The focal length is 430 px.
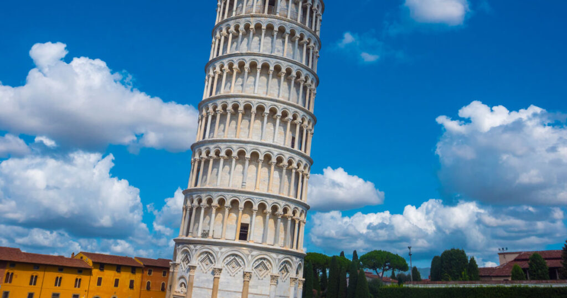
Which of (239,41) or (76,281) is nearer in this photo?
(239,41)

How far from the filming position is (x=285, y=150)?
116 feet

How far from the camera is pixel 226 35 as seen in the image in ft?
129

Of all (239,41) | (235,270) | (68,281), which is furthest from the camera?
(68,281)

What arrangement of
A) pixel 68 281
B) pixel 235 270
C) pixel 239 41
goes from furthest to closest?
pixel 68 281 → pixel 239 41 → pixel 235 270

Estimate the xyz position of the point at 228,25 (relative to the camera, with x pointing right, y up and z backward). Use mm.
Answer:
(-5020, 11339, -39250)

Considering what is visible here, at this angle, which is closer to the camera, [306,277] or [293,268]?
[293,268]

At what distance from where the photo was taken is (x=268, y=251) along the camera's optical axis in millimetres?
32688

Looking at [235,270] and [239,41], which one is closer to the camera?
[235,270]

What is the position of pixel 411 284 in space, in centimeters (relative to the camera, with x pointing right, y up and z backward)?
(1360, -1442, -4525)

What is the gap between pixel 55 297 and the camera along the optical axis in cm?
5562

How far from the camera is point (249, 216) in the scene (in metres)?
33.7

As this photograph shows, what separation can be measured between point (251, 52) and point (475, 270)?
144ft

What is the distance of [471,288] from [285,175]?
19233 mm

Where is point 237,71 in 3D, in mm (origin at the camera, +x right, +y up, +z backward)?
(-4056, 6775, -37406)

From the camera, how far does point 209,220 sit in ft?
111

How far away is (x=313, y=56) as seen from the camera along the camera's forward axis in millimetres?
41094

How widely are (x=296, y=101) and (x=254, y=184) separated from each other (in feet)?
28.7

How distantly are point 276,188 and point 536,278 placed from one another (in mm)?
33466

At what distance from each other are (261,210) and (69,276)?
1488 inches

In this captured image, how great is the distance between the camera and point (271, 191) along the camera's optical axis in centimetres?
3394

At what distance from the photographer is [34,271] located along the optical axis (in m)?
53.9

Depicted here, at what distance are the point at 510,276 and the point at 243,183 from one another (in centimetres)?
4101
